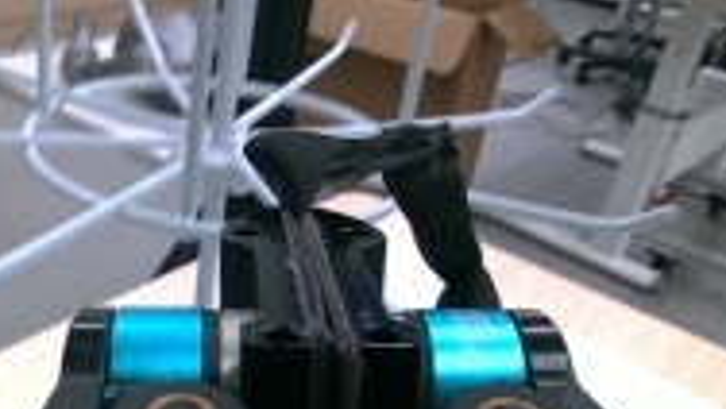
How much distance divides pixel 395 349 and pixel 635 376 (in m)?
0.495

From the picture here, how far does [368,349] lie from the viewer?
0.272 feet

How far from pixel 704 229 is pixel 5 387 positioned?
7.625 ft

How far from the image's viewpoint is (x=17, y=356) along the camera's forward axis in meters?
0.458

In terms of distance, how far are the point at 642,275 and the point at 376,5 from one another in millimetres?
898

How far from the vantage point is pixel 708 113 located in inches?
85.59

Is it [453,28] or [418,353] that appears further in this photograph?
[453,28]

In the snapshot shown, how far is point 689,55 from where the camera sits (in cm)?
191.5

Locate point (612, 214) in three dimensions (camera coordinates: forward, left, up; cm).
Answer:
(207.8, -56.3, -2.6)

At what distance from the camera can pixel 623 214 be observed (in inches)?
81.12

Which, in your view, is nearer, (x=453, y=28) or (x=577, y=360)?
(x=577, y=360)

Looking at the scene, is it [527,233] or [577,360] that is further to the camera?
[527,233]

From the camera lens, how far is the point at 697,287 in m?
2.151

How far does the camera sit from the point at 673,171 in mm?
2119

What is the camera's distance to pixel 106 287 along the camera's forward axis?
65.80 inches

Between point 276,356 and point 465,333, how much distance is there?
20mm

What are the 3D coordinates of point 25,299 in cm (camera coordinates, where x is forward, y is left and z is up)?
(157.5, 67.0, -18.7)
